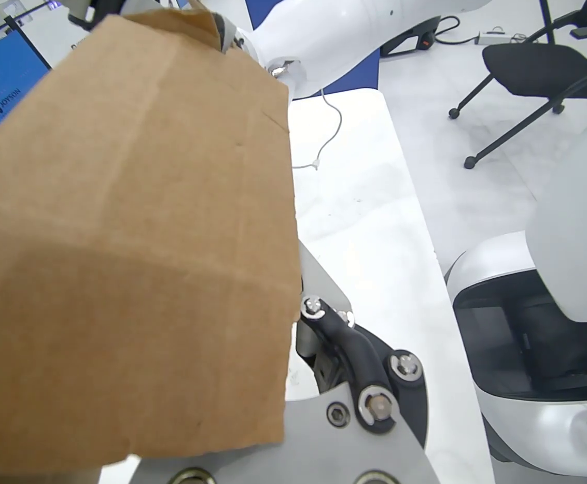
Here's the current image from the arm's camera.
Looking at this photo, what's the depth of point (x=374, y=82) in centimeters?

About 133.6 cm.

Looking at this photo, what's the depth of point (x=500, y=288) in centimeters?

About 66.0 cm.

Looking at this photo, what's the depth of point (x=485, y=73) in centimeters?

About 169.7 cm.

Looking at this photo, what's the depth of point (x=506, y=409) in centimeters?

About 51.2 cm.

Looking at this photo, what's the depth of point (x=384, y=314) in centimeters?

About 31.8 cm.

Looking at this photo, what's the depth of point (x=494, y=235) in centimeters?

About 104.5 cm.

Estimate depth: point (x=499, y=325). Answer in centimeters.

About 66.3 cm.

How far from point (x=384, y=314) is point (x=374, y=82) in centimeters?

About 144.0 cm.

